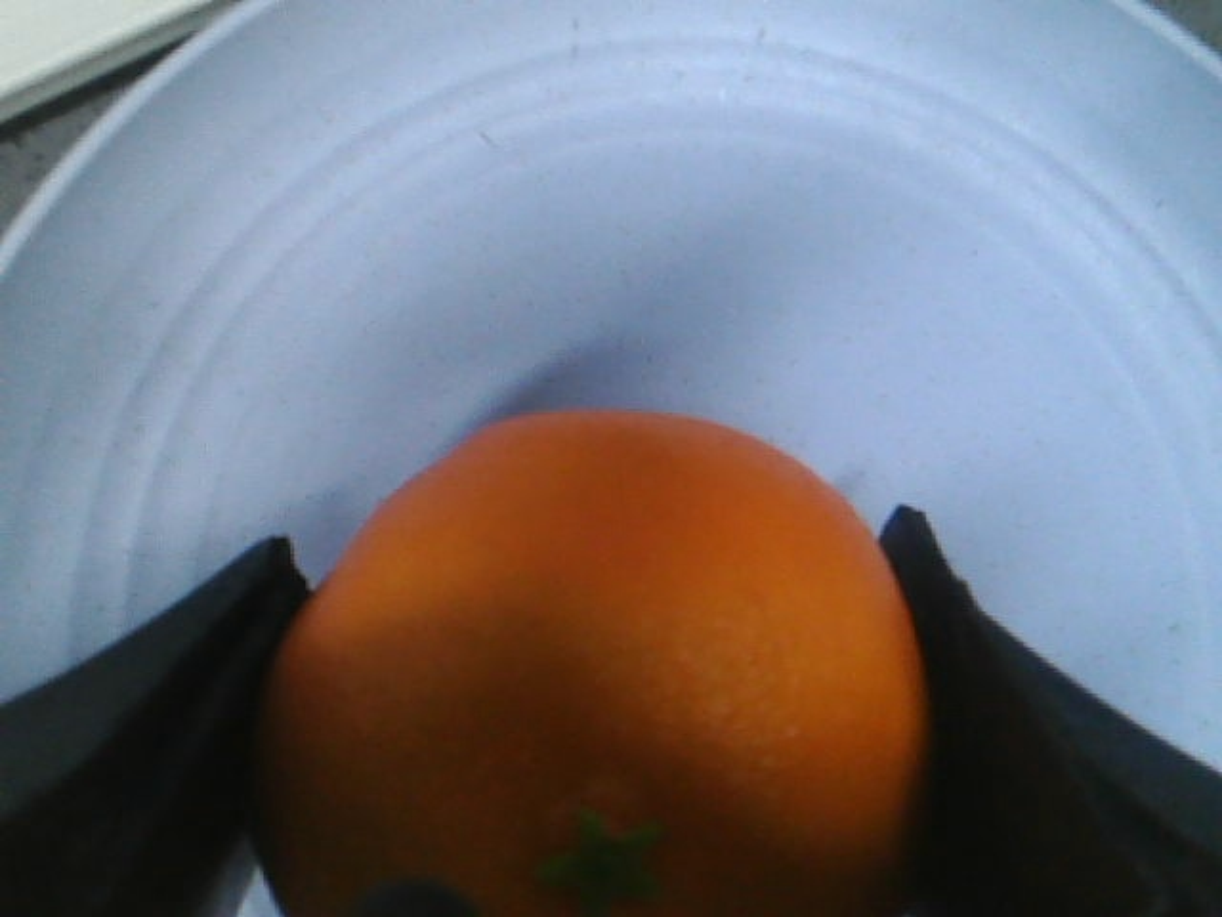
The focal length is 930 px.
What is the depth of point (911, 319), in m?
0.167
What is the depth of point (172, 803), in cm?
7.9
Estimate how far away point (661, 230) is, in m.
0.168
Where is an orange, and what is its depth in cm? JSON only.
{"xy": [617, 621], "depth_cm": 8.3}
